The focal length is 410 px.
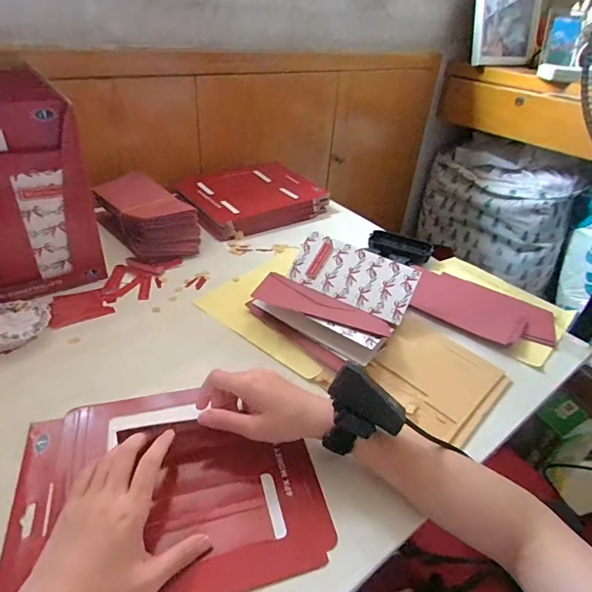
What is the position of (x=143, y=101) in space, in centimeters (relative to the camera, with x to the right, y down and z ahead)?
(-27.9, -35.7, 75.7)

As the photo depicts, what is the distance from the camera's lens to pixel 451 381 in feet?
1.63

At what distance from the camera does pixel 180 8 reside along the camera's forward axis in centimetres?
74.6

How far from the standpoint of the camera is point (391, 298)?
567mm

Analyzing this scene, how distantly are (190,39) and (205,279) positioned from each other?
1.625 feet

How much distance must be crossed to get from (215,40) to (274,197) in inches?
13.19

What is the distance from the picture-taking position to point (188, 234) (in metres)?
0.67

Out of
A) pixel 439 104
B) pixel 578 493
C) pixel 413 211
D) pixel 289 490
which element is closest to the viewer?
pixel 289 490

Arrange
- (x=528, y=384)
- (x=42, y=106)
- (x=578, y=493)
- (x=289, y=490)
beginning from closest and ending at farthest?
(x=289, y=490) < (x=42, y=106) < (x=528, y=384) < (x=578, y=493)

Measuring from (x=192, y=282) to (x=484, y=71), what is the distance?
1.16m

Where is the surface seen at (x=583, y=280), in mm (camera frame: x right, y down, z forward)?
(924, -51, 1306)

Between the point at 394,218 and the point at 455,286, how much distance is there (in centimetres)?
96.8

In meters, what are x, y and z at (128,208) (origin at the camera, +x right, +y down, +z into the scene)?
(-0.268, -0.139, 0.660)

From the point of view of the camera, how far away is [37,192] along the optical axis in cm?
49.6

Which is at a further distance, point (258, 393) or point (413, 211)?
point (413, 211)

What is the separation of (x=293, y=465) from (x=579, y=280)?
4.348ft

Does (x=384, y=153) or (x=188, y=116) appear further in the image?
(x=384, y=153)

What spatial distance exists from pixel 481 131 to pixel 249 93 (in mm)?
838

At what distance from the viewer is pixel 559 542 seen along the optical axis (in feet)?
1.07

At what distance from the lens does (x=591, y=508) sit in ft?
2.35

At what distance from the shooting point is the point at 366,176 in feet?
4.94

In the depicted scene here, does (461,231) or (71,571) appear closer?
(71,571)

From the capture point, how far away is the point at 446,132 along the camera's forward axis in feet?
4.57
